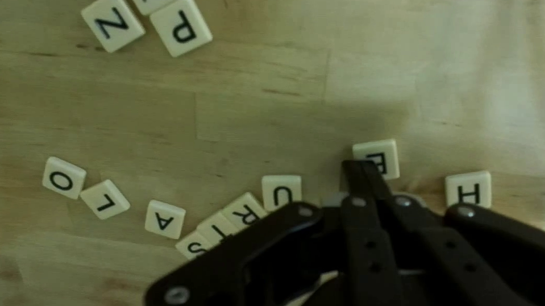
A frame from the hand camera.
(1) For this image, determine the depth of the letter tile at <384, 151>. (in centimeters) Roughly is fine.
Solution: I'd estimate 17 cm.
(2) I'm wondering how far the letter tile at <384, 151> is from the spot at pixel <363, 110>. (in centimeters) Roughly is fine.
Solution: About 2 cm, straight-line.
(3) What depth would a depth sensor at the camera report for the spot at pixel <30, 74> in centimeters? Roughly is fine.
Solution: Around 17 cm.
(4) Compute the depth of the spot at pixel <4, 0> in camera coordinates. (in centimeters) Roughly is fine.
Solution: I'd estimate 16 cm.
(5) Which sits further from the lens, the spot at pixel <363, 110> or the spot at pixel <488, 296>?
Solution: I think the spot at pixel <363, 110>.
